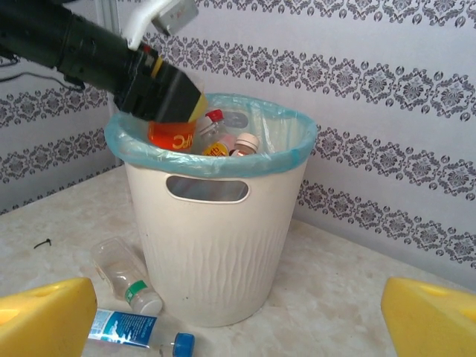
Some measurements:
Q1. The held bottle near (172, 135) or the bag near (290, 126): which is closer to the fingertips of the gripper?
a. the bag b. the held bottle
A1. b

Q2. Would you say the bin near (215, 245) is to the left of my fingertips?
a. No b. Yes
A2. b

Q3. Which vertical direction in the frame gets the held bottle near (172, 135) over to the bin near (215, 245)?
a. down b. up
A3. a

